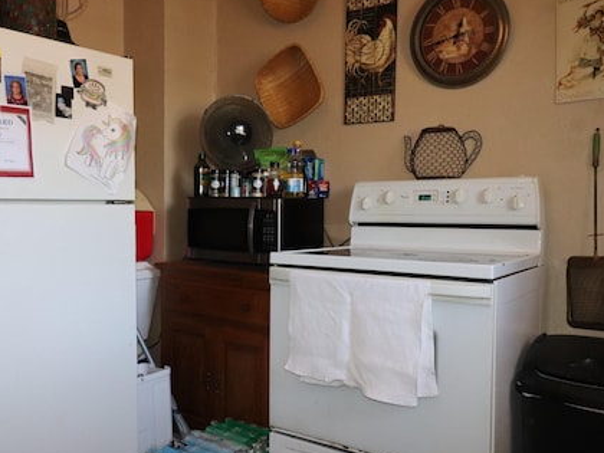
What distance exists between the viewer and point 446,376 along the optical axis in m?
1.62

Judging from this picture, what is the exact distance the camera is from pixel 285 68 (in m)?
2.81

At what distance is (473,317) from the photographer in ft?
5.15

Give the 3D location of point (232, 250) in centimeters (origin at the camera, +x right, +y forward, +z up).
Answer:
(-31, 255, -11)

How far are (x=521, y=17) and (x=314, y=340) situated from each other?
1.45 meters

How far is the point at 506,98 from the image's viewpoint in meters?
2.23

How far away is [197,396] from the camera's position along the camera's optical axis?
2.59 meters

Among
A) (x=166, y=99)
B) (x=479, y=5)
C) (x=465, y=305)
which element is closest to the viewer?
(x=465, y=305)

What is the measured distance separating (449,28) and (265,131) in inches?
37.1

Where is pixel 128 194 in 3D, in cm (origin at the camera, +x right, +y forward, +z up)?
(-61, 201, 11)

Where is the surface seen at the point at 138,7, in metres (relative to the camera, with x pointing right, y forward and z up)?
(-0.84, 2.95, 1.13)

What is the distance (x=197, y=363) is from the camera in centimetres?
258

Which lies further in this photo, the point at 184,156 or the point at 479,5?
the point at 184,156

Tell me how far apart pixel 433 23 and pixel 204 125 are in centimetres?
113

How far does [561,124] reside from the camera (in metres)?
2.11

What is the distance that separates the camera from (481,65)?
2270 millimetres

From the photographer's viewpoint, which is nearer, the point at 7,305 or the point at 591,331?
the point at 7,305

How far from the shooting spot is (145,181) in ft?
9.68

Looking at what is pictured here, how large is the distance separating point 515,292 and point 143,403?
4.73ft

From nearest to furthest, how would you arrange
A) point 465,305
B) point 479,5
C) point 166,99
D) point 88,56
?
point 465,305, point 88,56, point 479,5, point 166,99

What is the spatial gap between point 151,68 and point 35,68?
48.3 inches

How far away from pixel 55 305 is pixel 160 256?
111 cm

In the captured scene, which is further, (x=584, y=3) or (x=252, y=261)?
(x=252, y=261)
